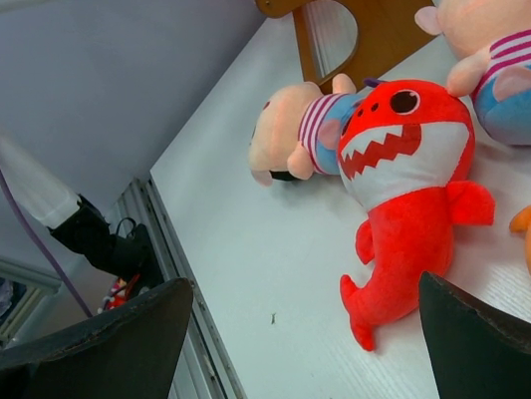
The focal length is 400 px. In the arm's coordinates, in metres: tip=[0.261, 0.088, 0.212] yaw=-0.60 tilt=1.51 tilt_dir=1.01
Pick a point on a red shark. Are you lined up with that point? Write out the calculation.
Red shark: pixel (407, 142)
Spot straight below the gripper: (468, 389)
Error right in the picture ≈ 0.021 m, after correcting for the viewing angle (in raw pixels, the point is left of the landing spot)
Error up in the picture ≈ 0.151 m
Picture right, in the arm's axes = (cos(yaw), sin(yaw)) = (cos(-0.60), sin(-0.60)) = (0.825, -0.565)
Picture up, in the arm's axes = (-sin(yaw), cos(yaw)) = (0.565, 0.825)
Move = error right · picture right + error up · picture up = 0.021 · (0.825, -0.565) + 0.151 · (0.565, 0.825) = (0.103, 0.113) m
Target = tip + move = (0.261, 0.088) + (0.103, 0.113) = (0.364, 0.201) m
Length of the move = √(0.103² + 0.113²) = 0.153 m
Lined up (within 0.02 m)? 0.153 ≥ 0.02, so no
